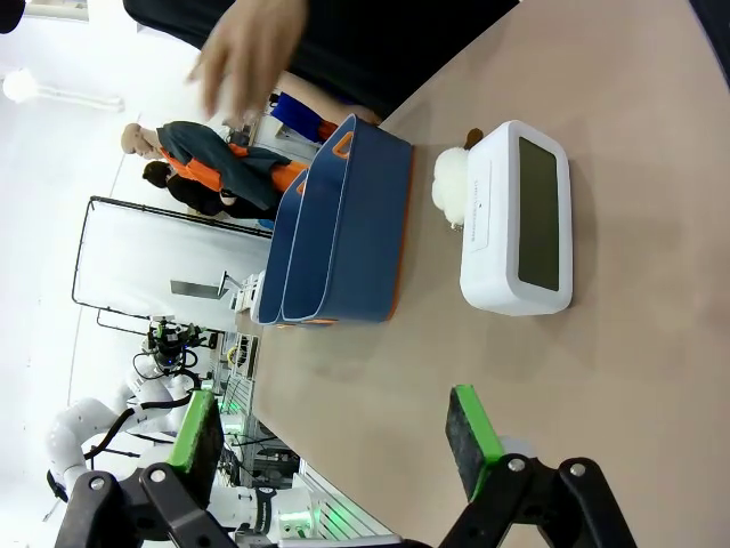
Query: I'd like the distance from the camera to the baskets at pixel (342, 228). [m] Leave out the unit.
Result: 0.482
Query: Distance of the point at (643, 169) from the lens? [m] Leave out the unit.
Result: 0.232
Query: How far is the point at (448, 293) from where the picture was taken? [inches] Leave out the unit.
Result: 16.6
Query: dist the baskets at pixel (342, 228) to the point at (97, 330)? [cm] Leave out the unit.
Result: 375.6
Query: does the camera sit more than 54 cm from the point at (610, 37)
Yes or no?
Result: No.
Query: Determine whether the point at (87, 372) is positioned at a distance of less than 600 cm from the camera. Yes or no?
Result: Yes.
